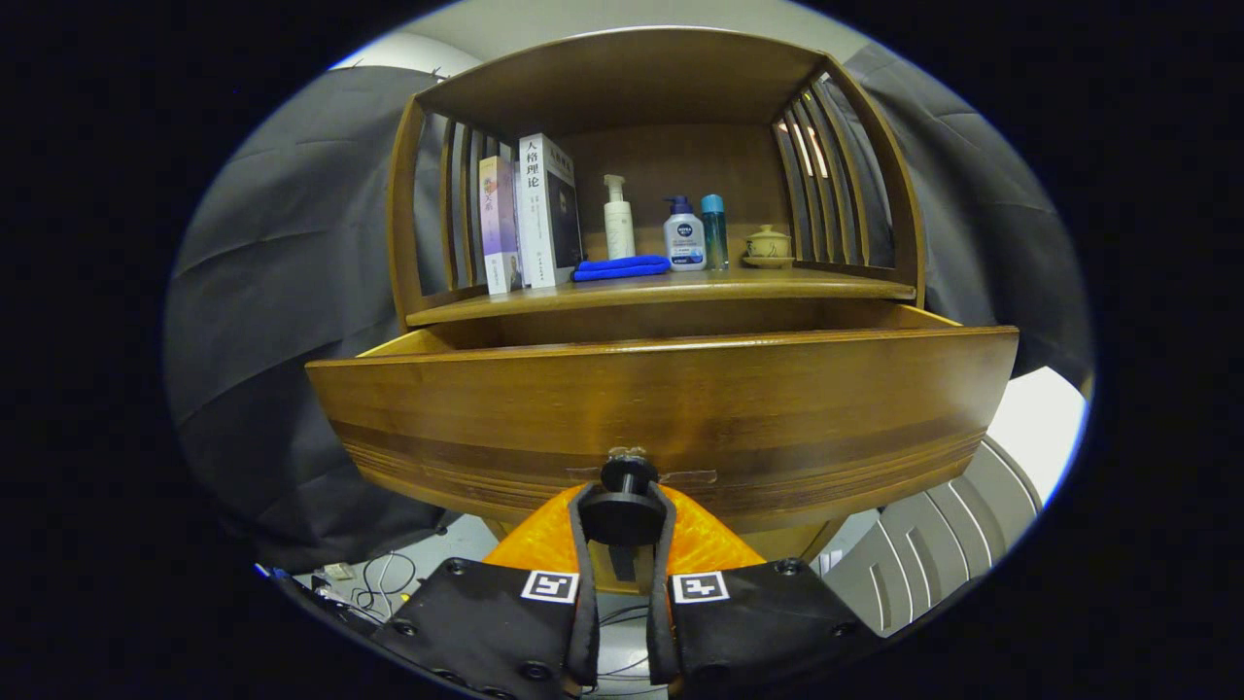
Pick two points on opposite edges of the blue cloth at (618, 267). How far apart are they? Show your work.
True span: about 13.1 cm
Edge pixels: (576, 271), (670, 263)
Apparent span = sqrt((670 - 576)^2 + (271 - 263)^2) = 94 px
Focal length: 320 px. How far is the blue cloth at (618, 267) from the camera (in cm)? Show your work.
Distance = focal length * true span / apparent span = 320 * 13.1 / 94 = 44.6 cm
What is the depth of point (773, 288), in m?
0.241
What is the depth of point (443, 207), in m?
0.336
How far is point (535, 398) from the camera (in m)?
0.141
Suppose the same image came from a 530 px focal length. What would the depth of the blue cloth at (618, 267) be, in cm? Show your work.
Distance = focal length * true span / apparent span = 530 * 13.1 / 94 = 73.9 cm
